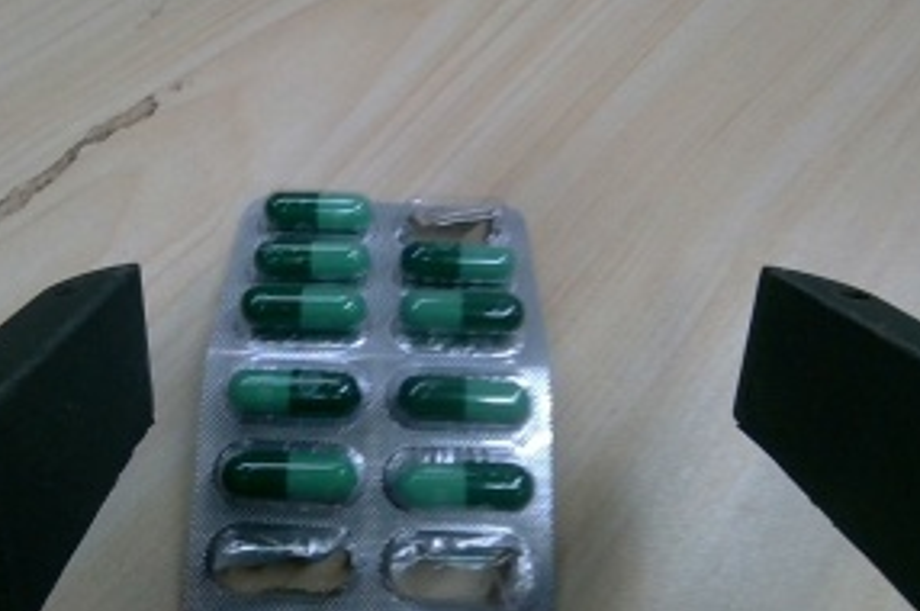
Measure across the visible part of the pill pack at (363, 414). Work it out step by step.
Actual size ≈ 5.7 cm
Endpoints: (201, 414), (551, 414)
Size in the image = 551 − 201 = 350 px
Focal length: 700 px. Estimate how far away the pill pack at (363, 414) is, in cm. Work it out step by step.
Distance = focal length × actual size / size in the image = 700 × 5.7 / 350 = 11.4 cm
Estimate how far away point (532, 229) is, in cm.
14.3
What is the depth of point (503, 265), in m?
0.125
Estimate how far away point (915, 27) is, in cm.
17.4
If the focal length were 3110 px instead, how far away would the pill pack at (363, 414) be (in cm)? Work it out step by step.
Distance = focal length × actual size / size in the image = 3110 × 5.7 / 350 = 50.6 cm
